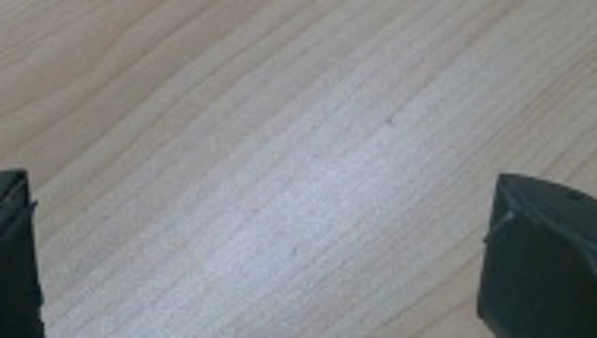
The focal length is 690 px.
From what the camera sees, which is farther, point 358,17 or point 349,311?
point 358,17

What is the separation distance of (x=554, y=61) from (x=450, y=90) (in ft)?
0.118

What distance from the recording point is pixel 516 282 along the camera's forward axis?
0.104 metres

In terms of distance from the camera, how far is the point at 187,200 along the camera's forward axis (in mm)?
177

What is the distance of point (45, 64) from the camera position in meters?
0.195

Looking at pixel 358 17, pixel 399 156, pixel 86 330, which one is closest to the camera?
pixel 86 330

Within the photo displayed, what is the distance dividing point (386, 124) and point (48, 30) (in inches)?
4.06

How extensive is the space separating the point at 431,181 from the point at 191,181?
6.5cm

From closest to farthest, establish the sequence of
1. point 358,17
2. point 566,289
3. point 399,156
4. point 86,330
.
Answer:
point 566,289
point 86,330
point 399,156
point 358,17

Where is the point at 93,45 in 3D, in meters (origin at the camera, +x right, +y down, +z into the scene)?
(-0.061, -0.036, 0.200)

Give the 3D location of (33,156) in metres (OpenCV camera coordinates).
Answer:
(-0.071, -0.004, 0.178)

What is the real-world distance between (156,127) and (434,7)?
0.098 m

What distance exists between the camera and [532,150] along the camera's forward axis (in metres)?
0.201

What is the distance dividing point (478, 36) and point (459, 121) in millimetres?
35

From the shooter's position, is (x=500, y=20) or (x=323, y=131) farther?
(x=500, y=20)

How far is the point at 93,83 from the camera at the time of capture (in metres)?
0.193

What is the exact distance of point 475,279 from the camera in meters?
0.177

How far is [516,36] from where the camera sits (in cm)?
22.4

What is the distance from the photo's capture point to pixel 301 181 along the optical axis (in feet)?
0.608

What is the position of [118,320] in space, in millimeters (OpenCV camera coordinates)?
(-43, 36, 157)

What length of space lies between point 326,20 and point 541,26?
0.222ft

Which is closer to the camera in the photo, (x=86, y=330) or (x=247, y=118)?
(x=86, y=330)

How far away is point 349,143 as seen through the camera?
194 millimetres
